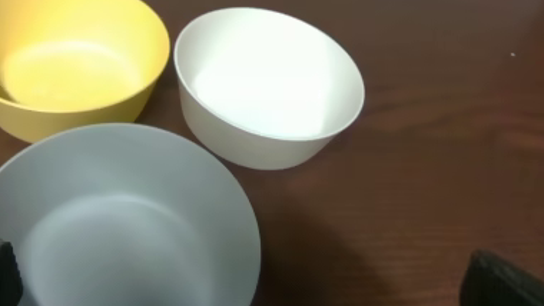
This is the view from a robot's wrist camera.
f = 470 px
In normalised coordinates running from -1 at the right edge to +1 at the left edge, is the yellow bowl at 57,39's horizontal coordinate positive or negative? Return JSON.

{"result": "positive"}

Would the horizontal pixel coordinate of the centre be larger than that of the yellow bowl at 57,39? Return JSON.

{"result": "yes"}

